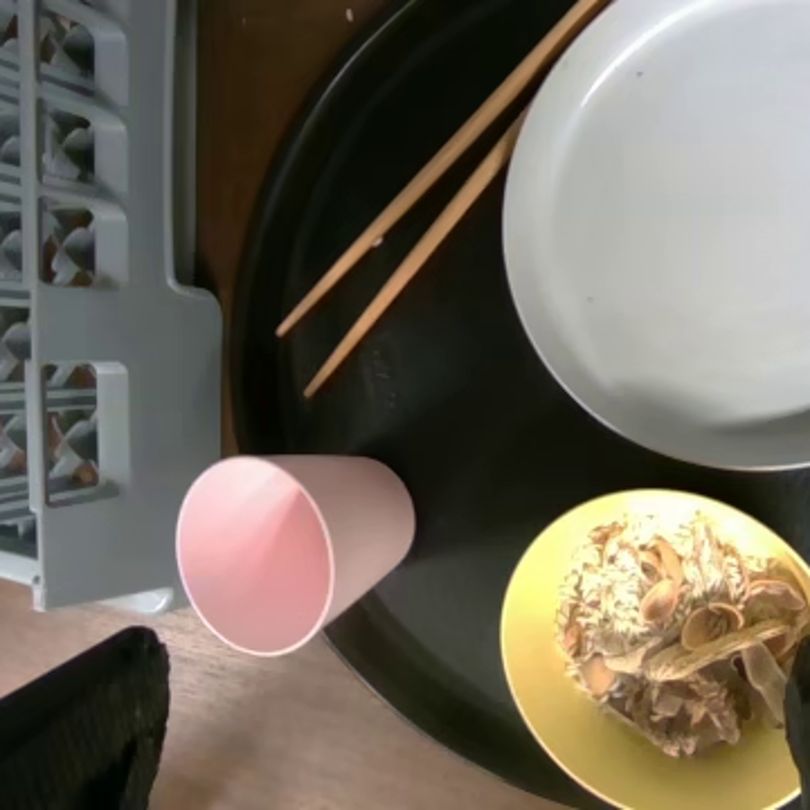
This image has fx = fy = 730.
Give me the fingertip distance to the wooden chopstick near (556, 32). (Unit: cm) Number only.
Answer:
28
left shift needed to align gripper with the plate near (790, 192)? Write 1 for yes and 0 for no.
Answer:
0
State the up/down offset of the plate near (790, 192) from the gripper's pointing line in the tool frame. (Unit: cm)
Answer:
up: 3
Report the distance the plate near (790, 192) lies ahead of the fingertips along the gripper's heading. (Unit: cm) Number only.
Answer:
21
